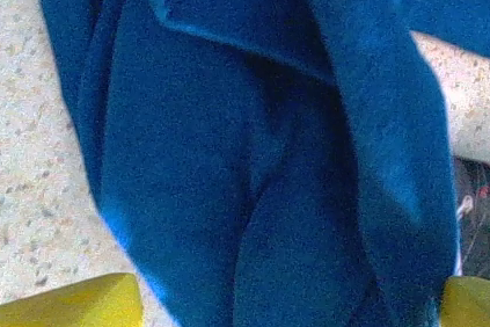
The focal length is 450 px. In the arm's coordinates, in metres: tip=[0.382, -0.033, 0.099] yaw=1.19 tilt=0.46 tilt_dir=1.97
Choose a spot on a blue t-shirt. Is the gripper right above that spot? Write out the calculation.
Blue t-shirt: pixel (261, 145)
Going straight down, the gripper lands at: (257, 250)
Gap right in the picture ≈ 0.003 m
Gap up in the picture ≈ 0.027 m
Picture right, in the arm's axes = (cos(yaw), sin(yaw)) = (cos(1.19), sin(1.19)) = (0.372, 0.928)
Picture up, in the arm's axes = (-sin(yaw), cos(yaw)) = (-0.928, 0.372)
Move = gap right · picture right + gap up · picture up = 0.003 · (0.372, 0.928) + 0.027 · (-0.928, 0.372) = (-0.024, 0.013) m
Target = tip + move = (0.382, -0.033) + (-0.024, 0.013) = (0.358, -0.020) m
Length of the move = √((-0.024)² + 0.013²) = 0.027 m
Lined up (within 0.02 m)? 0.027 ≥ 0.02, so no
